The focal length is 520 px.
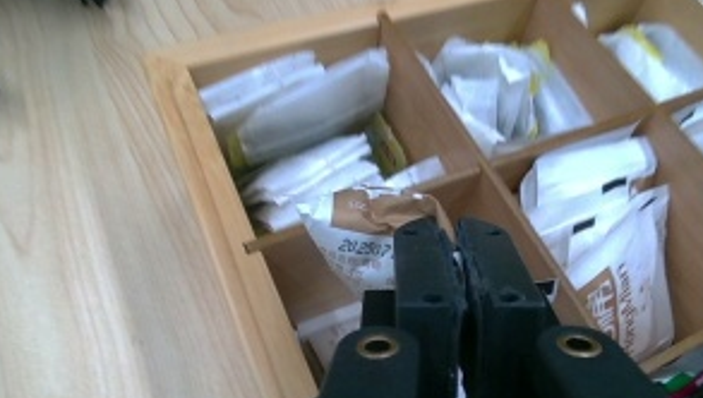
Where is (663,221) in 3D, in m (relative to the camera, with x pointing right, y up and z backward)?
(0.109, -0.008, -0.171)

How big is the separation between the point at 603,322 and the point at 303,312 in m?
0.10

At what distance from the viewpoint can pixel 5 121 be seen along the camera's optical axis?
0.25 m

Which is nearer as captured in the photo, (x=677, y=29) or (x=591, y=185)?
(x=591, y=185)

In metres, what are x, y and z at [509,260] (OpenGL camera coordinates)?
(0.027, -0.010, -0.085)

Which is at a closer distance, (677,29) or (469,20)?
(469,20)

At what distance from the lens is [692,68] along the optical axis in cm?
21.3

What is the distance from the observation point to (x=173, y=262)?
0.21 meters

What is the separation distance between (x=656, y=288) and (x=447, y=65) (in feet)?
0.37

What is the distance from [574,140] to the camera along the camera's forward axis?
161 mm

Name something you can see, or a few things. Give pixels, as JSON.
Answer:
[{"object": "crumpled white-and-brown sachet", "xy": [361, 233]}]

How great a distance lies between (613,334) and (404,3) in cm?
13.5

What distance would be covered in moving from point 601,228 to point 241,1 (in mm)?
234

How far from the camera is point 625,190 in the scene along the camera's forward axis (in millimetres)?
164

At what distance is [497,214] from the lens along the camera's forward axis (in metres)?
0.15

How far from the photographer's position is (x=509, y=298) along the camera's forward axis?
0.07m

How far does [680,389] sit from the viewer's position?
0.13 m

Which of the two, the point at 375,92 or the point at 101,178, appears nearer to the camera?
the point at 375,92
